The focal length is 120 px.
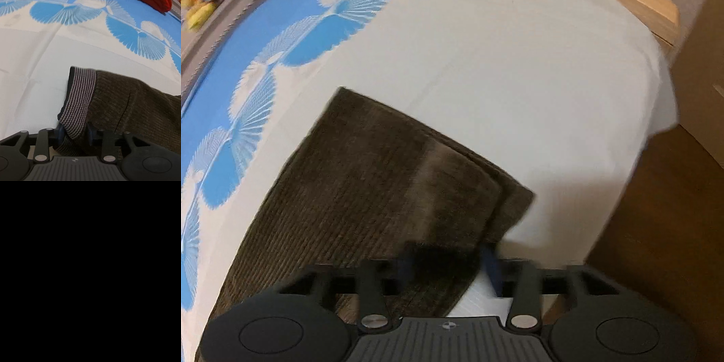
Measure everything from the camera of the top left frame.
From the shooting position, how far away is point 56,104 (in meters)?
0.220

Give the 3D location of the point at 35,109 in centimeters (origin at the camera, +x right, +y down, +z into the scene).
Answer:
(-10.6, 3.6, 20.7)

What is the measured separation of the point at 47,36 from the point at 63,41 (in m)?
0.050

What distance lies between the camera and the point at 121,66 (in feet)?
0.967

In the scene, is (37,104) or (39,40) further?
(39,40)

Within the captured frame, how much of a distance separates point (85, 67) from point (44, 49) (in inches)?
4.36

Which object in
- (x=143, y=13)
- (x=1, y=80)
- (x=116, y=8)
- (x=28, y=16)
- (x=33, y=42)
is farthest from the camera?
(x=143, y=13)

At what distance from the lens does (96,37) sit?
0.314 m

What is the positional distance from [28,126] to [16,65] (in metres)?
0.146

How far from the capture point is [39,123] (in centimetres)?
19.9

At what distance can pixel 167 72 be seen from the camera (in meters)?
0.343

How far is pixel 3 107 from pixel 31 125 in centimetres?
7.5

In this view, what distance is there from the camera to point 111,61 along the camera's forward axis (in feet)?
0.958

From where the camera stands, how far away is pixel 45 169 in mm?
46

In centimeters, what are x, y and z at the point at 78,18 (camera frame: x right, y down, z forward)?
(-3.2, -24.1, 33.3)

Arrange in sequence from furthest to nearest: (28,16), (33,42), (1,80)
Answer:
(28,16), (33,42), (1,80)

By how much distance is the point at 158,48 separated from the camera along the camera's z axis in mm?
378

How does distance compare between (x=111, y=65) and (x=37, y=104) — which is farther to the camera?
(x=111, y=65)

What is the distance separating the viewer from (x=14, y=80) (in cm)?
21.6

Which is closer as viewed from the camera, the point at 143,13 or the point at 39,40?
the point at 39,40

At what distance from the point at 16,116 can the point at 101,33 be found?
0.319 meters

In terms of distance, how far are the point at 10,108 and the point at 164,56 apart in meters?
0.513

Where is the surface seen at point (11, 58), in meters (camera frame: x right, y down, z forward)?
(-0.193, -0.084, 0.233)
